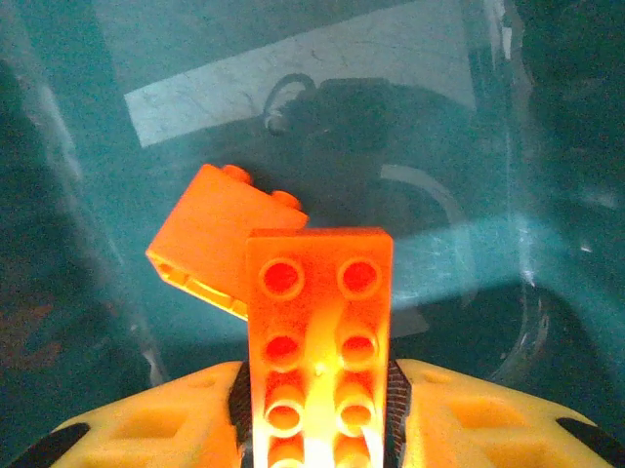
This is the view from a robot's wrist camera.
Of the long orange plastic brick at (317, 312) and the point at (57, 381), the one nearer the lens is the long orange plastic brick at (317, 312).
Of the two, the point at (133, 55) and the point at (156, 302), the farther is the point at (156, 302).
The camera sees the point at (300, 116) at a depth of 0.111 meters.
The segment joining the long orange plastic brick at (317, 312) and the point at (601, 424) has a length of 0.083 meters.
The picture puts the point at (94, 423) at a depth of 0.062 meters.
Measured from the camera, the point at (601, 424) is 0.098 meters away.
